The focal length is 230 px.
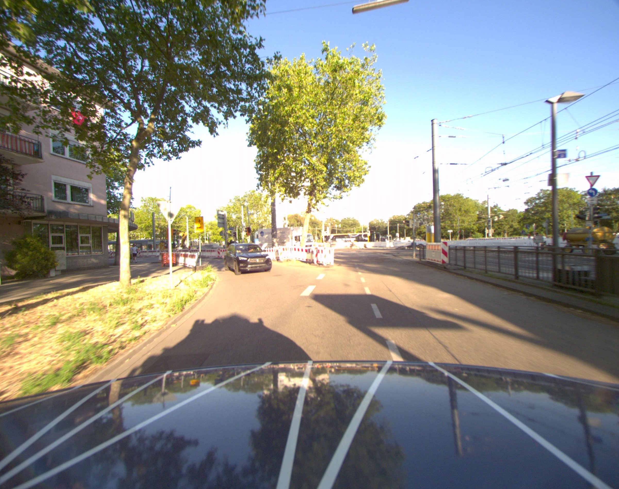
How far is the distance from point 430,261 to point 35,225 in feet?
71.2

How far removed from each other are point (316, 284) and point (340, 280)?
1135 mm

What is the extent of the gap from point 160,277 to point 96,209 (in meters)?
8.69

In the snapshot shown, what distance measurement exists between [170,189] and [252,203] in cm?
5170

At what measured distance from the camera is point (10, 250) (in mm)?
12094

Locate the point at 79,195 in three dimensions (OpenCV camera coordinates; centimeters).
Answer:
(-1518, -320, 1563)

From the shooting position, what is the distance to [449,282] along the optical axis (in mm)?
8078

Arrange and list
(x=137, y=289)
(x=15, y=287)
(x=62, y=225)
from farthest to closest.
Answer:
(x=62, y=225) → (x=15, y=287) → (x=137, y=289)

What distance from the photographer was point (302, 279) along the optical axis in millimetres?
10300

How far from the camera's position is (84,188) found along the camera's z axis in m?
15.6

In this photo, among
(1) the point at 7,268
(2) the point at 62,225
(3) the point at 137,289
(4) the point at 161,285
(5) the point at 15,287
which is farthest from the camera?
(2) the point at 62,225

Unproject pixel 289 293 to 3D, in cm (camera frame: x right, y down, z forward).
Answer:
(-62, 158, 762)

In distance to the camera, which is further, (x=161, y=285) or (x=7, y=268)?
(x=7, y=268)

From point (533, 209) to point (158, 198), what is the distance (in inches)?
4251

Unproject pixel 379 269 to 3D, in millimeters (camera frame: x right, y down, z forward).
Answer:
(3720, 1312, 12359)

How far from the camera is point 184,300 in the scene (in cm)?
613

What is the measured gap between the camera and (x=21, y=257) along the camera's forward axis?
1091 cm

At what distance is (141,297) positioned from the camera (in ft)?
23.2

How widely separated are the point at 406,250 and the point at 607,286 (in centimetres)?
2608

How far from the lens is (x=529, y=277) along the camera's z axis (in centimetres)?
757

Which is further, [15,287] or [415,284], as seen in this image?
[15,287]

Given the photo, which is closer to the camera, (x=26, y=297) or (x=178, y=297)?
(x=178, y=297)

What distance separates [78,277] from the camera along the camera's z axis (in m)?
12.6
